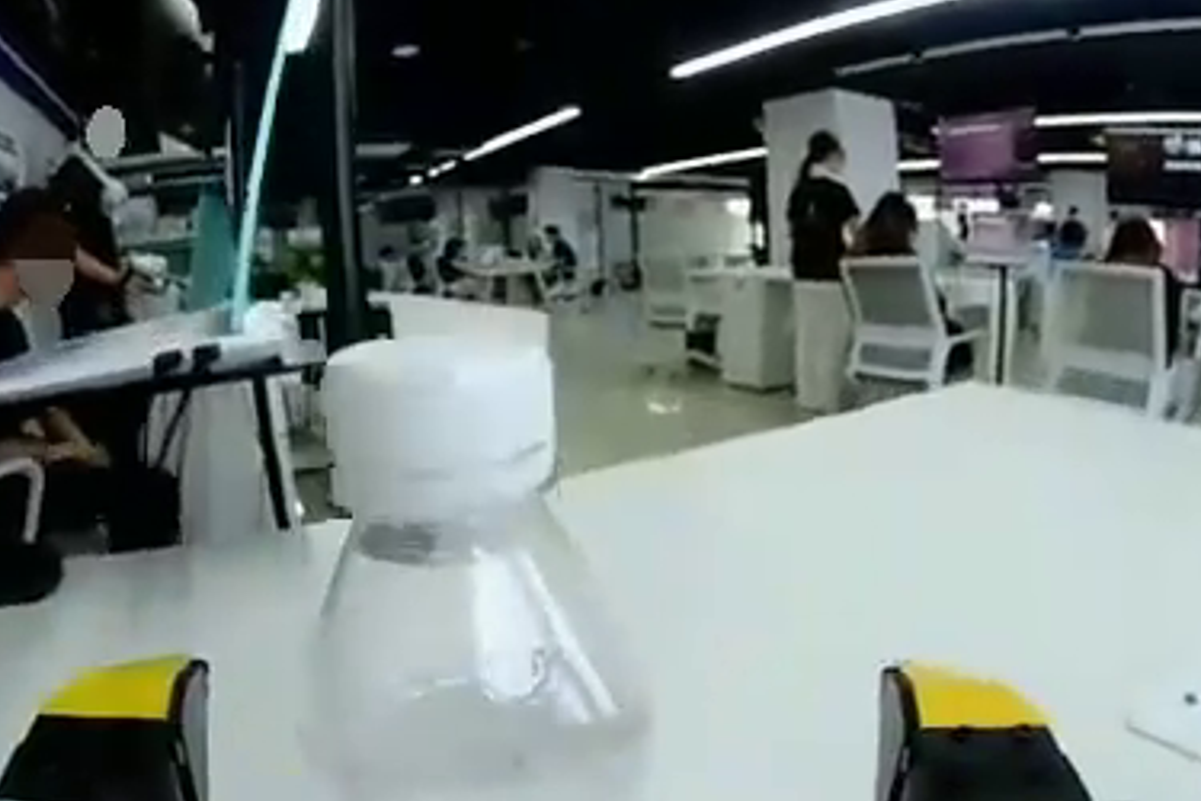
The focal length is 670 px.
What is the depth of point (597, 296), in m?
5.566
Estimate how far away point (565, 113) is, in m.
5.335
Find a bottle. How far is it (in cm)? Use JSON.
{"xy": [482, 703], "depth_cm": 8.3}
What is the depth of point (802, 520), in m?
0.444
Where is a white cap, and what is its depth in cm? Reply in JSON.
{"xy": [437, 421], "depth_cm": 8.3}
